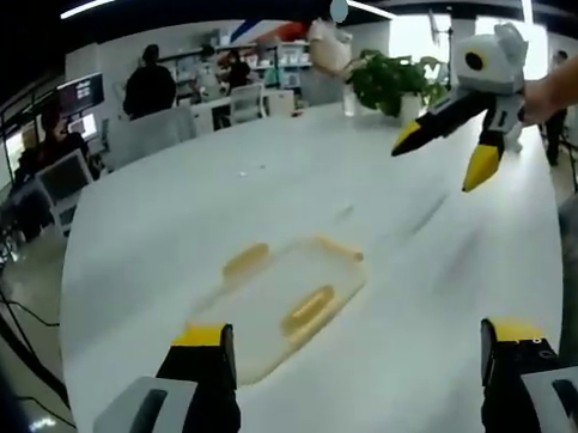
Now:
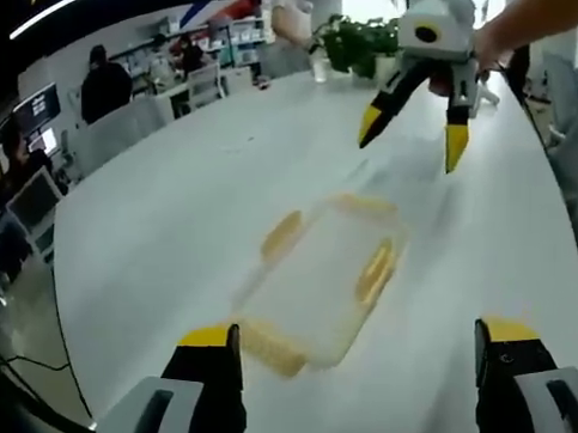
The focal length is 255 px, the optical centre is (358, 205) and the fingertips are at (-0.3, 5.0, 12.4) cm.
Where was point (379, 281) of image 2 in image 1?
[313, 323]
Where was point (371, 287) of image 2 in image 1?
[299, 328]
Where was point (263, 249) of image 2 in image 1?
[225, 272]
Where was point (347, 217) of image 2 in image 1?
[314, 257]
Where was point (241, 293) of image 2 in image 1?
[199, 305]
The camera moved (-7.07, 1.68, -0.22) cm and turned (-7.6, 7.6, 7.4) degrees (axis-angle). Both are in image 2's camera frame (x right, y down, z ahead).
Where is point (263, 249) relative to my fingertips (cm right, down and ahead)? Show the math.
Match in image 1: (225, 272)
Lens distortion: too large to triangulate
Estimated depth ≈ 21.3 cm
Right of the camera ≈ -8.4 cm
Down from the camera ≈ 3.9 cm
From the fingertips = (right, down, depth) − fingertips = (-8.4, 3.9, 21.3) − (-0.3, 5.0, 12.4) = (-8.1, -1.1, 8.9) cm
If I closed now, would that point be between the fingertips? no
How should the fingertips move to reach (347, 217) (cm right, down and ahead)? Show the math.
Match in image 1: (314, 257)
Lens distortion: small
Without the rotation = (314, 257) rotated by (7.6, -7.6, -7.4) degrees = (284, 231)
Parallax in x = 284 − 347 = -63 px
Pixels from centre = 284 − 358 = -74 px
Depth = (focal length × move right − pixels from centre × move ahead) ÷ parallax = (255 × (-7.07) − (-74) × (-0.22)) ÷ (-63) = (-1802.85 − 16.28) ÷ (-63) = -1819.13 ÷ (-63) = 28.9 cm
Right of the camera = (x − centre x) × depth ÷ focal length = (347 − 358) × 28.9 ÷ 255 = -1.2 cm
Down from the camera = (y − centre y) × depth ÷ focal length = (217 − 205) × 28.9 ÷ 255 = 1.4 cm
From the fingertips = (right, down, depth) − fingertips = (-1.2, 1.4, 28.9) − (-0.3, 5.0, 12.4) = (-0.9, -3.6, 16.5) cm
If I closed now, would that point be between the fingertips? no
